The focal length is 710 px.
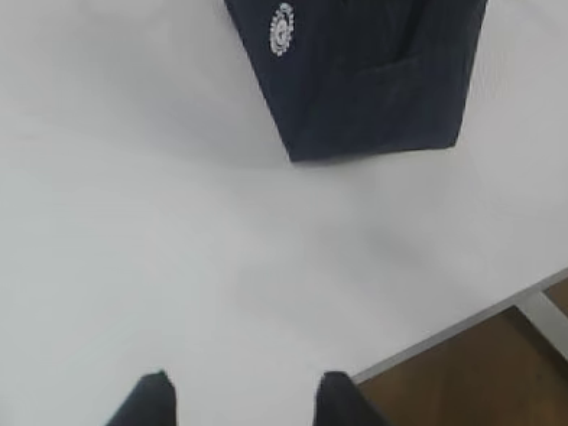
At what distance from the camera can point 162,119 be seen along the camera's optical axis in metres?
0.51

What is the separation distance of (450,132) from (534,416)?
74.1 cm

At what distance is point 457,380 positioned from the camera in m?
1.11

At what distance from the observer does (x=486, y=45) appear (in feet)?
1.88

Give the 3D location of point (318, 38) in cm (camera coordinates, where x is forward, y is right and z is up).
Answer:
(42.7, 2.0, 10.3)

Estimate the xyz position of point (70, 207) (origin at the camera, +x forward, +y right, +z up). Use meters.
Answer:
(0.451, -0.138, 0.004)

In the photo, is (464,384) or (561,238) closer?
(561,238)

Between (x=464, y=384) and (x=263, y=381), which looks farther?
(x=464, y=384)

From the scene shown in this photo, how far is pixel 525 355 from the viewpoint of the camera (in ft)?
3.76

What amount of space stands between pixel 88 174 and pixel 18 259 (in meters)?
0.08

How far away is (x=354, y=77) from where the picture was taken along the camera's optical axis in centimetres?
42.6

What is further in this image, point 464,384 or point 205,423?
point 464,384

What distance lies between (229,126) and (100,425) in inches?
9.06

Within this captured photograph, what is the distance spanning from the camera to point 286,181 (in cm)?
47.6

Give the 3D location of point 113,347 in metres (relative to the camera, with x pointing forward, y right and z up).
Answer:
(0.391, -0.096, -0.075)

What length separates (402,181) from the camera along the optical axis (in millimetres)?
481

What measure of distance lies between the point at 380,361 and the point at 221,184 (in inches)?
6.20

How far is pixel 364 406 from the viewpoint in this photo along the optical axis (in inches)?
4.10

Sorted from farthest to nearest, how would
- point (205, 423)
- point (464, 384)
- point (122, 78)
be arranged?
point (464, 384), point (122, 78), point (205, 423)

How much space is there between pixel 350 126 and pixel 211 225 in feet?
0.36

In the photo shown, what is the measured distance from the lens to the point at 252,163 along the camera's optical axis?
0.48 metres

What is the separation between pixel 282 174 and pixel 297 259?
7.0cm

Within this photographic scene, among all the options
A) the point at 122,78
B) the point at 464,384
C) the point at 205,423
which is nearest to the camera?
the point at 205,423
